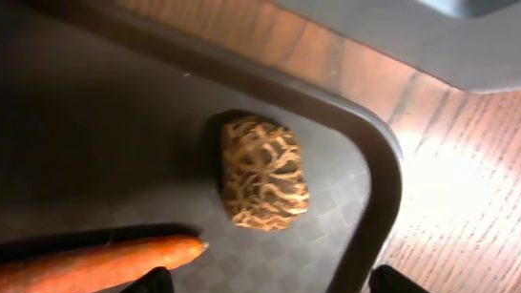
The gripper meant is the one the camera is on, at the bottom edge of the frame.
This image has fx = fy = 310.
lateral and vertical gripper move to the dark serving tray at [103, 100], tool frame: Left by 81 millimetres / up by 38 millimetres.
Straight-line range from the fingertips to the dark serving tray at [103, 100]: 118 millimetres.
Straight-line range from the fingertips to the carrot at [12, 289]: 129 millimetres.
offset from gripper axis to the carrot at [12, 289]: Left by 119 millimetres / down by 39 millimetres.
